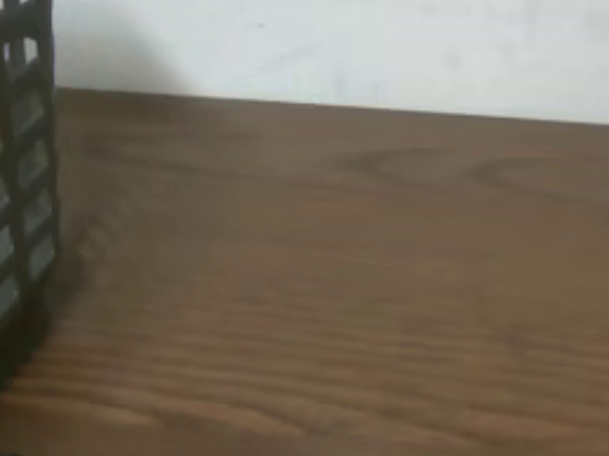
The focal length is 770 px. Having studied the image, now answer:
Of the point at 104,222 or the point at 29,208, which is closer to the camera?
the point at 29,208

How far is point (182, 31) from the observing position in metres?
0.596

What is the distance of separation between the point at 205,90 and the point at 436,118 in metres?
0.184

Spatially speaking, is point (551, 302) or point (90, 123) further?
point (90, 123)

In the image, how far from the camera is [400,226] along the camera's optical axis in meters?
0.458

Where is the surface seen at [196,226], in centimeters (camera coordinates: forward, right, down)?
(45.9, -6.2, -0.1)

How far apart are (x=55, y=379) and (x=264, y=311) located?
101mm

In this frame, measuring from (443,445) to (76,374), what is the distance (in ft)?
0.544

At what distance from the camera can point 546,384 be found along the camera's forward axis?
0.343 m

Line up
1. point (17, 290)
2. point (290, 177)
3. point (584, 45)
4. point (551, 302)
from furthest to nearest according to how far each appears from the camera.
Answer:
point (584, 45), point (290, 177), point (551, 302), point (17, 290)

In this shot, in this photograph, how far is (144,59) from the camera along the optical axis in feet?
2.008

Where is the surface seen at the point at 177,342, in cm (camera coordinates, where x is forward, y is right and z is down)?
(37.2, -5.9, 5.4)

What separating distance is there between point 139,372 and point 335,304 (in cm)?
10.1

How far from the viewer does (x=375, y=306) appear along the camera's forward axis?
394 millimetres

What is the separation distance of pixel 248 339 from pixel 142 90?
32.4 cm

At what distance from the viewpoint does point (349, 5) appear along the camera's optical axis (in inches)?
22.21

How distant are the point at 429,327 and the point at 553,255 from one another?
102mm

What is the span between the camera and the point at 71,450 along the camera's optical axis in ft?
1.044

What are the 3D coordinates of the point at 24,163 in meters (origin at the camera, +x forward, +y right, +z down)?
(0.334, -0.115, -0.027)

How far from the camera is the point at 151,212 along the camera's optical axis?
47.2 cm

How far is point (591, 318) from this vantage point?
38.1 centimetres

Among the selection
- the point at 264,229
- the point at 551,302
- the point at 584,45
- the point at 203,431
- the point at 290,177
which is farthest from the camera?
the point at 584,45

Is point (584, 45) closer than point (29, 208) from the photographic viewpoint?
No
